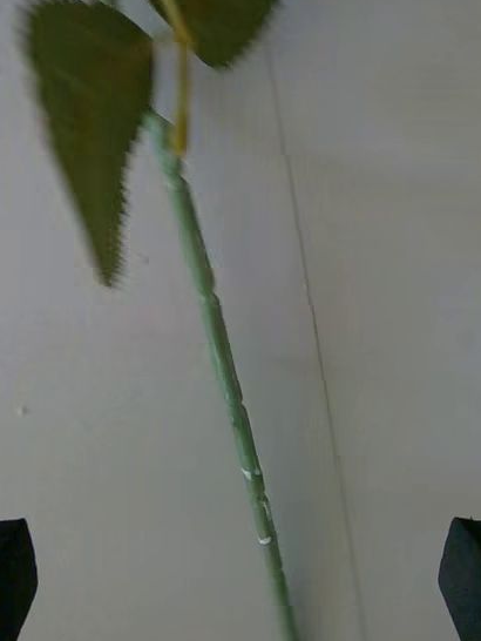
Input: Would the point at x=45, y=272 be more than 200 millimetres from the camera in this shot?
A. Yes
B. No
Output: B. No
Input: What's the z-distance of the point at x=97, y=479 from the camera?
A. 253 millimetres
B. 83 millimetres
C. 145 millimetres
Output: C. 145 millimetres
Input: Checking: how far is the point at x=394, y=110 from the point at x=190, y=483?
A. 30 millimetres
B. 128 millimetres
C. 62 millimetres
Output: B. 128 millimetres
Input: Give the depth of the point at x=297, y=101 relative to the camera.
A. 194 millimetres
B. 124 millimetres
C. 79 millimetres
D. 50 millimetres
Output: B. 124 millimetres
Input: distance camera the point at x=394, y=110
A. 74 millimetres
B. 127 millimetres
Output: B. 127 millimetres
Input: distance the point at x=212, y=102 and the point at x=45, y=272
A. 65 millimetres
B. 16 millimetres
C. 32 millimetres
D. 131 millimetres
Output: A. 65 millimetres
Input: Depth of the point at x=190, y=483 from the viewer?
A. 149 millimetres
B. 84 millimetres
C. 263 millimetres
D. 48 millimetres
Output: A. 149 millimetres
Input: Depth to the point at x=212, y=102, please.
A. 70 millimetres
B. 208 millimetres
C. 121 millimetres
Output: C. 121 millimetres
